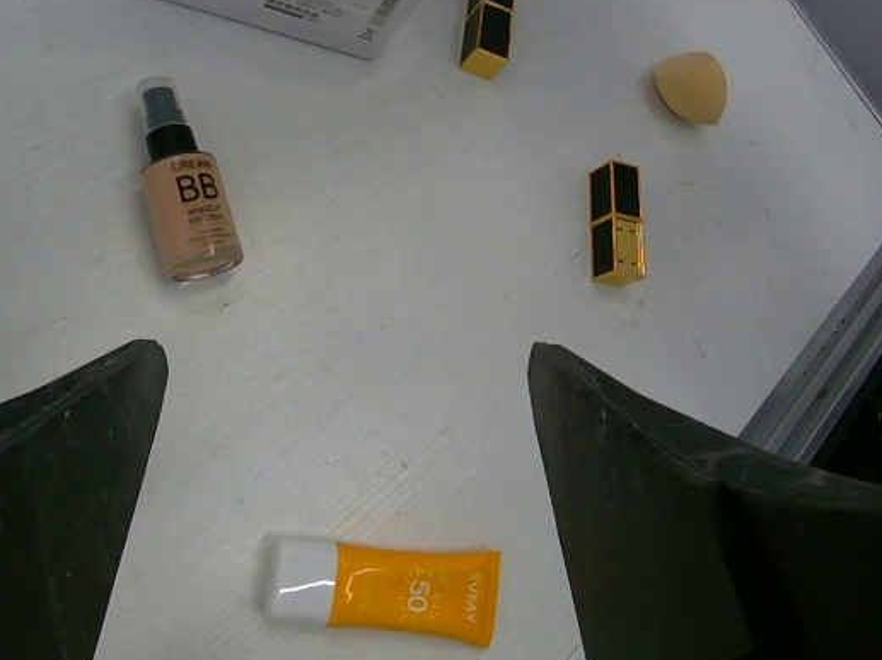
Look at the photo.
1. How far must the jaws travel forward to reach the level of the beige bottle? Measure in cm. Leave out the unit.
13.1
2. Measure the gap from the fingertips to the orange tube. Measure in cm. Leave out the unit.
19.5
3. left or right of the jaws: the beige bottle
left
